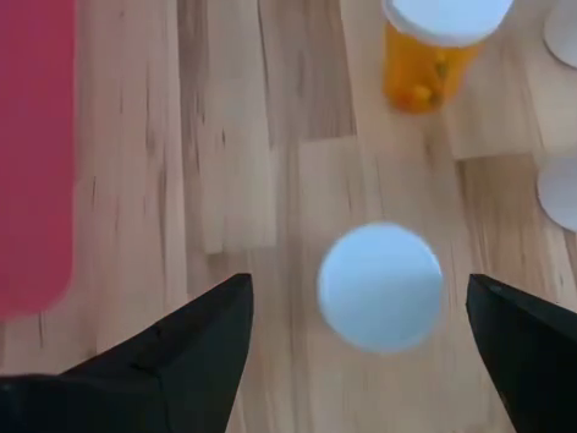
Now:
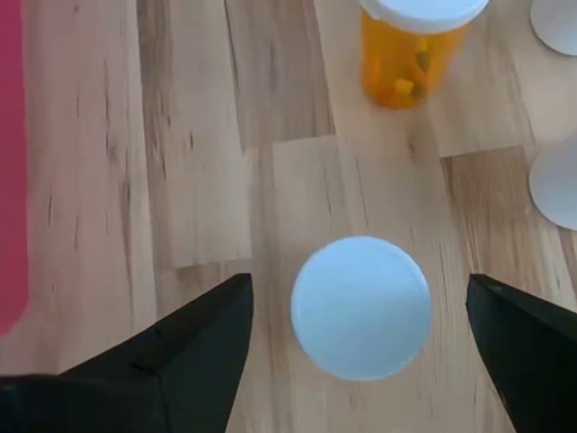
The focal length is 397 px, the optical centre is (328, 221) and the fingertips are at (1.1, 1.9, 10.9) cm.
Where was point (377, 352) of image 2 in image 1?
[396, 327]
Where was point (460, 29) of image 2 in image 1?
[476, 44]
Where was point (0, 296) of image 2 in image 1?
[50, 274]
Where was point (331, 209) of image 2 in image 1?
[351, 204]
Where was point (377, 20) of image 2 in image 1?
[401, 32]
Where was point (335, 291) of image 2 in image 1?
[360, 272]
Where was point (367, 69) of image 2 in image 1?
[389, 76]
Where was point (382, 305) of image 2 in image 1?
[401, 285]
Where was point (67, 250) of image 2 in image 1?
[108, 230]
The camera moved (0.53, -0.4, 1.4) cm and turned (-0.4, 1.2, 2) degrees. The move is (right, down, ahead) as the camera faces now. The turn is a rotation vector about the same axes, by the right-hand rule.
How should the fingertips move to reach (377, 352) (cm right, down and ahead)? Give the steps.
Match in image 1: (396, 327)
Lens distortion: small
With the camera's turn undone = (396, 327) rotated by (0.4, -1.2, -2) degrees = (391, 321)
Shift in y = 321 − 352 = -31 px
Pixels from centre = 321 − 221 = 100 px
Depth = (focal length × move down − pixels from centre × move ahead) / shift = (397 × (-0.4) − 100 × 1.4) / (-31) = (-158.8 − 140) / (-31) = -298.8 / (-31) = 9.6 cm
Right of the camera = (x − centre x) × depth / focal length = (377 − 328) × 9.6 / 397 = 1.2 cm
Down from the camera = (y − centre y) × depth / focal length = (352 − 221) × 9.6 / 397 = 3.2 cm
From the fingertips = (right, down, depth) − fingertips = (1.2, 3.2, 9.6) − (1.1, 1.9, 10.9) = (0.1, 1.3, -1.3) cm
If I closed now, would that point be between the fingertips? yes
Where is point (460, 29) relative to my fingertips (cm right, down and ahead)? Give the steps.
Match in image 1: (476, 44)
Lens distortion: small
With the camera's turn undone = (476, 44) rotated by (0.4, -1.2, -2) degrees = (461, 37)
Shift in y = 37 − 29 = 8 px, too small to triangulate
Estimated depth ≈ 13.0 cm
Right of the camera = (x − centre x) × depth / focal length = (460 − 328) × 13.0 / 397 = 4.3 cm
Down from the camera = (y − centre y) × depth / focal length = (29 − 221) × 13.0 / 397 = -6.3 cm
From the fingertips = (right, down, depth) − fingertips = (4.3, -6.3, 13.0) − (1.1, 1.9, 10.9) = (3.2, -8.2, 2.1) cm
If I closed now, would that point be between the fingertips? no
